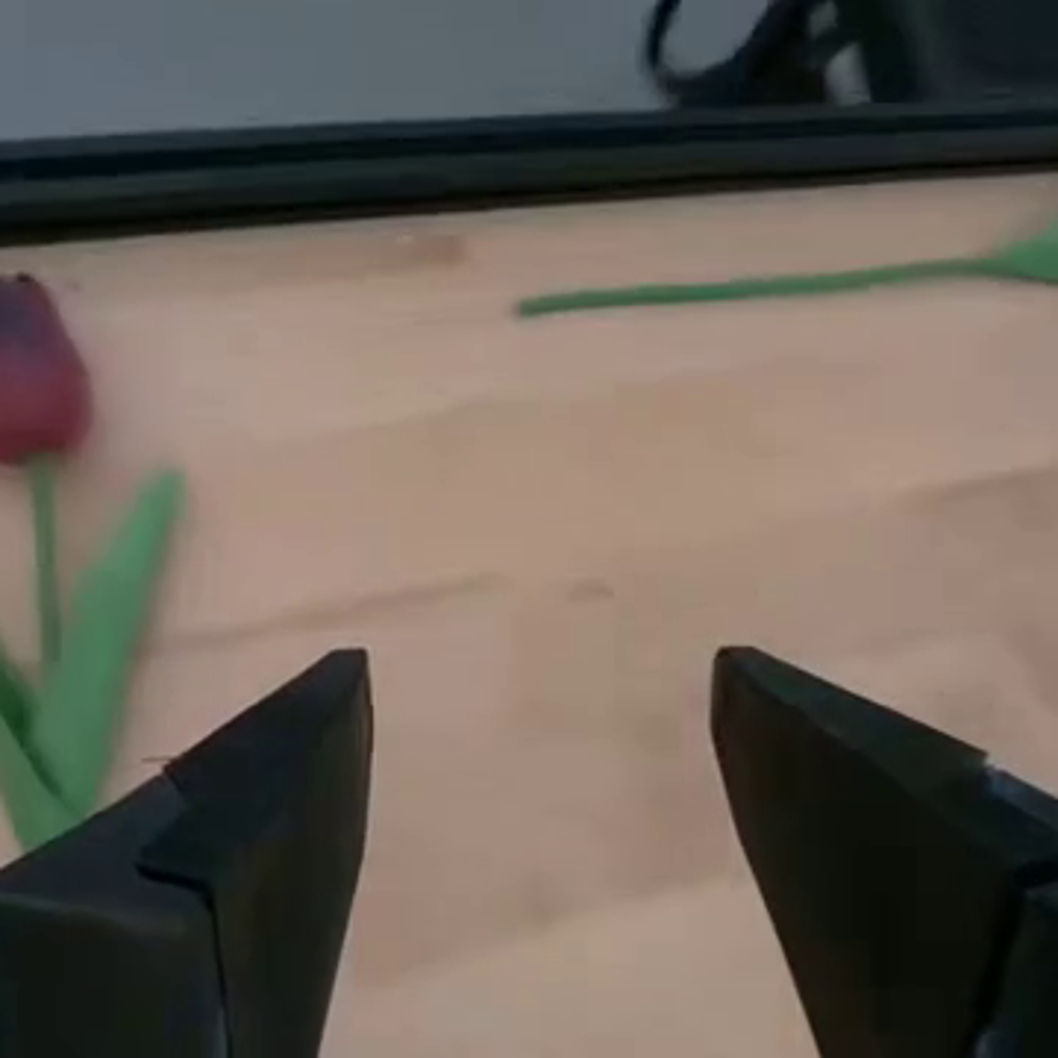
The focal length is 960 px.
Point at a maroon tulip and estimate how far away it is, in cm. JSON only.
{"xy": [13, 371], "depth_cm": 22.7}
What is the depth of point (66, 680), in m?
0.226
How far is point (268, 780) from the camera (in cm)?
7.4
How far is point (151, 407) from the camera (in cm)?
25.8
